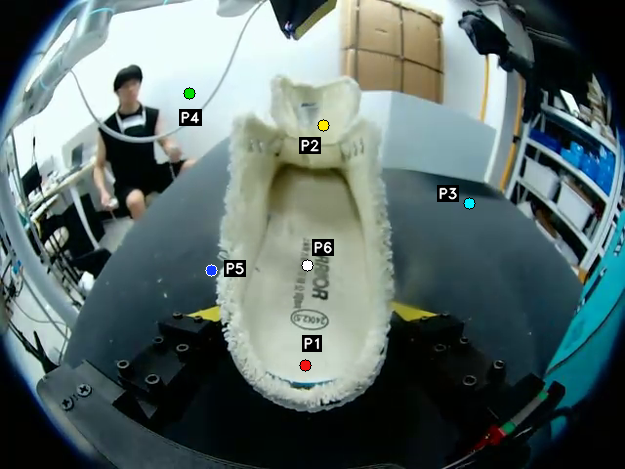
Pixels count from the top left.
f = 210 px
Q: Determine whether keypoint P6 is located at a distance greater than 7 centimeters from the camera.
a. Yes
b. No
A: a. Yes
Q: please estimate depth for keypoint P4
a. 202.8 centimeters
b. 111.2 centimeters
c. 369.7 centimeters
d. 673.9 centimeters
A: b. 111.2 centimeters
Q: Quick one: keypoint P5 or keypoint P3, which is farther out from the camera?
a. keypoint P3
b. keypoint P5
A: a. keypoint P3
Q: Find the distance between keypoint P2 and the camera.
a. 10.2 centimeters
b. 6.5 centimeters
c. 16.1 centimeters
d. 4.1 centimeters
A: c. 16.1 centimeters
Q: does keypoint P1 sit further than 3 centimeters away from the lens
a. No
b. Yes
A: b. Yes
